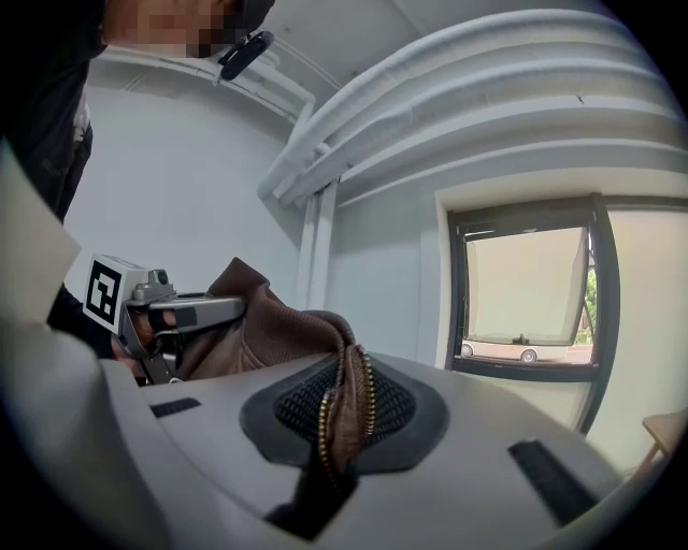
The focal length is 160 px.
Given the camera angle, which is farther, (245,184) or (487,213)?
(245,184)

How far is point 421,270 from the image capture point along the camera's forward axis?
0.728 m

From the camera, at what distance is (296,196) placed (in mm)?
1154

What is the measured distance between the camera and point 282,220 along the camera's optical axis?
4.335 feet

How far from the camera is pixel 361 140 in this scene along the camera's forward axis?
643mm

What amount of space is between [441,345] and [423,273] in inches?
14.07

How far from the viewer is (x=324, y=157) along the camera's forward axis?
82.4 cm

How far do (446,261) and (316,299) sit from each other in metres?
0.751

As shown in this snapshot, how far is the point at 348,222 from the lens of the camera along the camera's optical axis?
3.759ft

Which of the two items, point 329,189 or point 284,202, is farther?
point 284,202

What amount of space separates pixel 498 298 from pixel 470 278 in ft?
0.800

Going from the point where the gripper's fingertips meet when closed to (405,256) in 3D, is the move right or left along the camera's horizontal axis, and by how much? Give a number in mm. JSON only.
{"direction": "right", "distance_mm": 309}

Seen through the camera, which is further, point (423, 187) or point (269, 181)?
point (269, 181)

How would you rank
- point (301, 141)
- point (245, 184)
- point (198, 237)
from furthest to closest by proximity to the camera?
point (245, 184) → point (198, 237) → point (301, 141)

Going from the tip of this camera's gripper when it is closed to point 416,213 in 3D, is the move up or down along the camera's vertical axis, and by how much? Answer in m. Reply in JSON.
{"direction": "up", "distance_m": 0.373}

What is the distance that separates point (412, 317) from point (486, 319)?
624 millimetres

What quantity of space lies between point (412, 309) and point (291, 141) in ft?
3.579

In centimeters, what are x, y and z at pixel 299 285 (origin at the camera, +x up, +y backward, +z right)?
(-7.3, -108.9, -32.6)

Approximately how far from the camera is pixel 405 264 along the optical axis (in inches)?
31.41

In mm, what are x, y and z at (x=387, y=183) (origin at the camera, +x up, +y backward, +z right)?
(579, -933, 257)

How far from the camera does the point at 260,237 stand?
118.8 cm

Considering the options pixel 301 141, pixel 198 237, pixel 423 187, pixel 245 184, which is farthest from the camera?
pixel 245 184

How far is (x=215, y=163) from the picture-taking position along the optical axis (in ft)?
2.921

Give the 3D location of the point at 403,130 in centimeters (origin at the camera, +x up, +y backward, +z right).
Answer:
(61.7, -53.9, 24.2)

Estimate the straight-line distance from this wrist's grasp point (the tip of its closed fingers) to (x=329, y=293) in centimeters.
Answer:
110.2

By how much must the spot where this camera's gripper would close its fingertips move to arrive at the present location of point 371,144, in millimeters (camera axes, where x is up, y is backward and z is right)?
(668, -536, 122)

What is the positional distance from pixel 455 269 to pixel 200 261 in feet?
5.219
